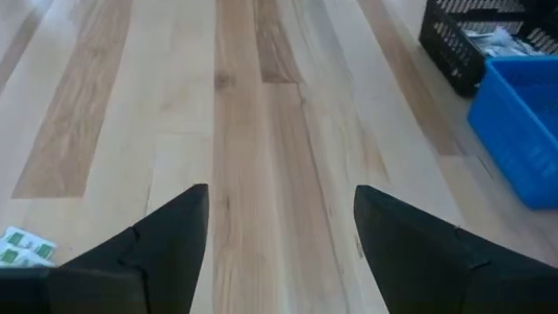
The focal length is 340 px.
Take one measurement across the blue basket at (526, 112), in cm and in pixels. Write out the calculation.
Actual size ≈ 11.4 cm
Opposite edges: (525, 57), (525, 203)
Apparent size = 203 - 57 = 146 px
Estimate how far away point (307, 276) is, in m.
0.204
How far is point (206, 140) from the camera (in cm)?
26.6
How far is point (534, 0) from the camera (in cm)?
35.9
